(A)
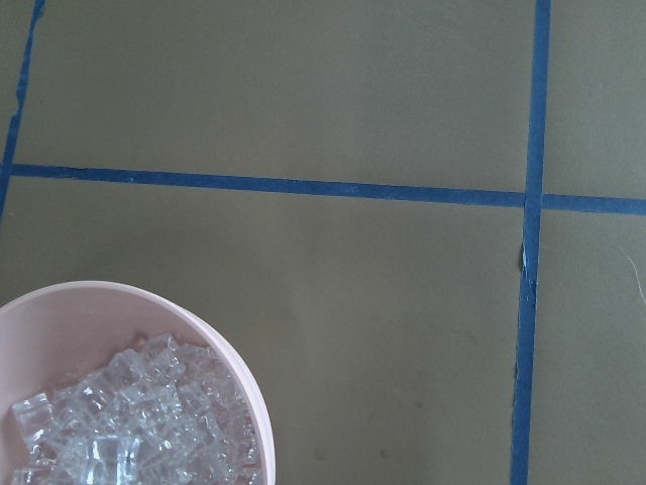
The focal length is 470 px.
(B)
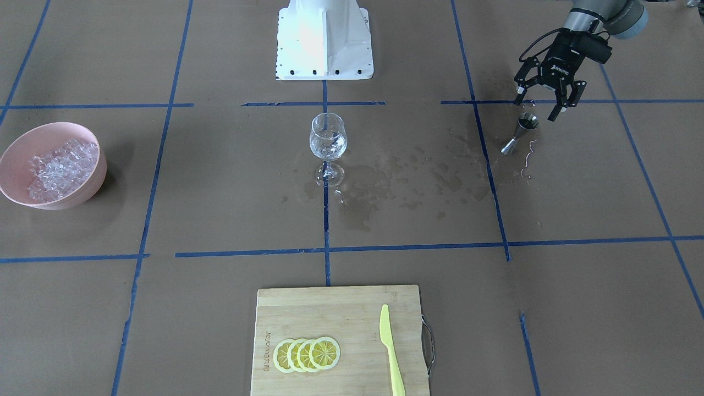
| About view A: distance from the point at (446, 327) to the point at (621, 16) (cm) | 24.3 |
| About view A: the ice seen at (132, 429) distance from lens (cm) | 27.1 |
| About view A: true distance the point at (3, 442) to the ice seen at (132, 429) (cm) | 9.6 |
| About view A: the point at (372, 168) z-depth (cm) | 32.9 |
